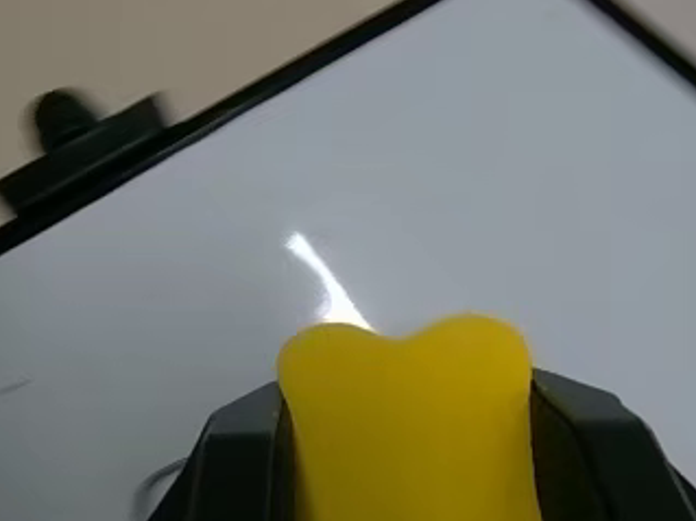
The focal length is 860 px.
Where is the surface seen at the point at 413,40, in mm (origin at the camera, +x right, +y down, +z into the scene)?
(11, -37, 151)

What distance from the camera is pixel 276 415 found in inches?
3.52

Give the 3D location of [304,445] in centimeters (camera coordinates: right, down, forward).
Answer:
(-0.5, 2.0, 9.3)

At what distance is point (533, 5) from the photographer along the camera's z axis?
0.497 feet

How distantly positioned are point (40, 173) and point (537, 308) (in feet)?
0.25

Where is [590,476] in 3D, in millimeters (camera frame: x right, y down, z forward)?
(22, 19, 76)

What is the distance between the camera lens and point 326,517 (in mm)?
89

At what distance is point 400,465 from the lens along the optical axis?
0.302ft

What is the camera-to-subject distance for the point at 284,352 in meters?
0.10

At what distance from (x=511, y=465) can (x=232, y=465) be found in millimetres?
33

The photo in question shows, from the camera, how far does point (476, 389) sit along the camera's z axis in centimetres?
9.8

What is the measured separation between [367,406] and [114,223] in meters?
0.06

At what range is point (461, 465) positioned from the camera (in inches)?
3.65

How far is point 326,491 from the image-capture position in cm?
9.0

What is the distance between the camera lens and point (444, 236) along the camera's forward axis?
5.37 inches
